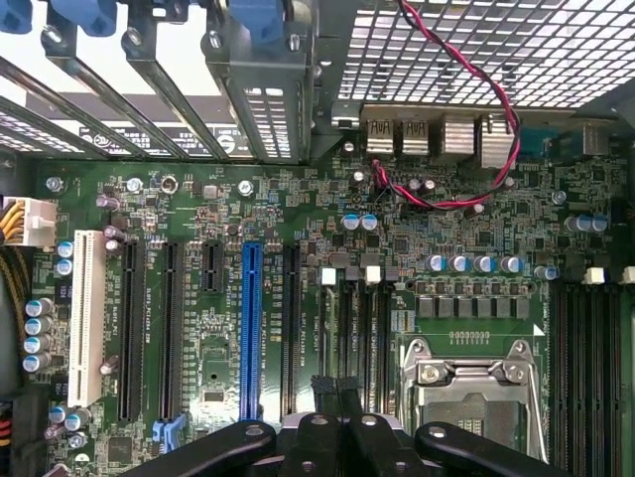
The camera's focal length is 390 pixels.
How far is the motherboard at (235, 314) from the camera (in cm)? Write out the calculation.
Physical span ≈ 26.8 cm
Opposite edges: (49, 318), (552, 308)
Span in the image = √((552 - 49)² + (318 - 308)²) = 503 px
Distance from the camera = focal length · physical span / span in the image = 390 · 26.8 / 503 = 20.8 cm
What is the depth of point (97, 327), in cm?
19.5
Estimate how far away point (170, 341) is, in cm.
20.2
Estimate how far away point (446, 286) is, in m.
0.21
